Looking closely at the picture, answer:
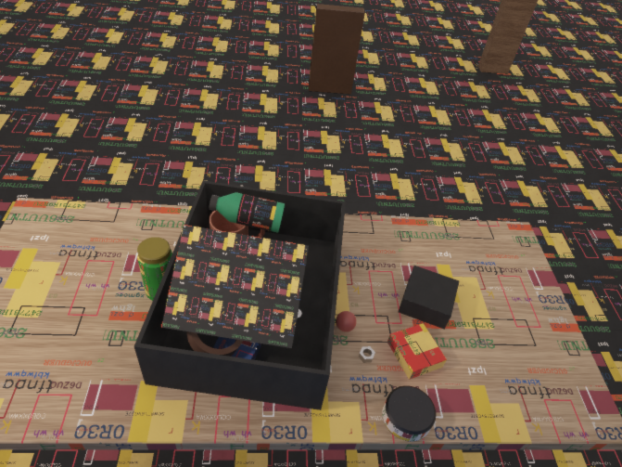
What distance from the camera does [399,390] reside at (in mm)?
840

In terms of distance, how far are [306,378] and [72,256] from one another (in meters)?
0.566

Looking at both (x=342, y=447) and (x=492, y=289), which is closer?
(x=342, y=447)

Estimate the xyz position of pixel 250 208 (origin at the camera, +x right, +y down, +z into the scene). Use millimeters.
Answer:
(-116, -48, 960)

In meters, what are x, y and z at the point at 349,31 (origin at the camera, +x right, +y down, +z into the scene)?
(0.205, -1.062, 2.634)

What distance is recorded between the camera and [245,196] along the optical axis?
973 millimetres

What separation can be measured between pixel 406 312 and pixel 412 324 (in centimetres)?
2.6

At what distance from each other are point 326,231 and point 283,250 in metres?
0.295

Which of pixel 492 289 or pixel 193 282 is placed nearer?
pixel 193 282

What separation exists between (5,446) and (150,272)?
339mm

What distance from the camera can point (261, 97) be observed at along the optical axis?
2.788 meters

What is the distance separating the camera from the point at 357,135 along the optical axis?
103.14 inches

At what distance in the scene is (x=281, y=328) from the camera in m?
0.785

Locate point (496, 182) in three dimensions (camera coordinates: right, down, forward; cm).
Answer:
(91.4, -25.1, 245.2)

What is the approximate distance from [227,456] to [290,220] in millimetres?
775

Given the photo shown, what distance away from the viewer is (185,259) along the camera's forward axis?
2.623 ft

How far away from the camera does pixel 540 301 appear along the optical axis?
3.457ft

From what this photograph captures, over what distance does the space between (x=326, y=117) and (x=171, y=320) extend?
2097mm

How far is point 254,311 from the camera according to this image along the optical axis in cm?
78.8

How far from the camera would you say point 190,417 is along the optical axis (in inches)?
31.87
